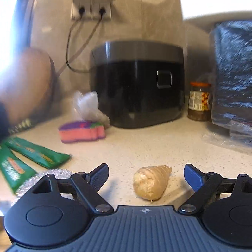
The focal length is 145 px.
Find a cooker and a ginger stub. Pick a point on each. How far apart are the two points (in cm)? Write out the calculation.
Cooker: pixel (136, 83), depth ≈ 32.2 cm
Ginger stub: pixel (152, 182), depth ≈ 13.8 cm
Difference in the image plane ≈ 16.5 cm
Depth difference = 32.2 - 13.8 = 18.4 cm
Total distance = √(difference in the image plane² + depth difference²) = √(16.5² + 18.4²) = 24.7 cm
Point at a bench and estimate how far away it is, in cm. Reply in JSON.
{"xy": [144, 143], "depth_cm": 28.5}
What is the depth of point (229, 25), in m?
0.20
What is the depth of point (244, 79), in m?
0.22
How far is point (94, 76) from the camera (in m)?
0.40
